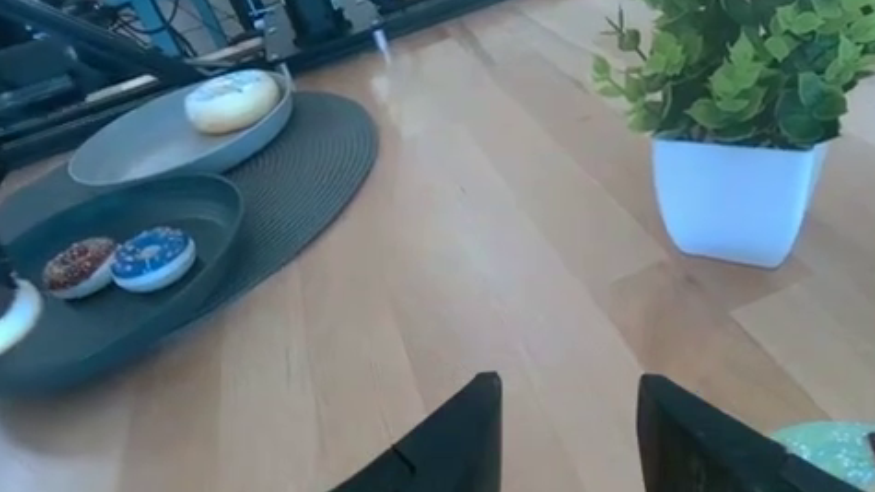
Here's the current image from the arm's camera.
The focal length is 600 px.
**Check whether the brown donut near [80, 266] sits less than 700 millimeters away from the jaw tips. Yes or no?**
Yes.

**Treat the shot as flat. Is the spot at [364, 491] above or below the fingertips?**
Below.

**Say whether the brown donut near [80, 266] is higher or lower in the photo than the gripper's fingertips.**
Higher.

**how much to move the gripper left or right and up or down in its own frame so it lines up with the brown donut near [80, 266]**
277 millimeters left / 46 millimeters down.

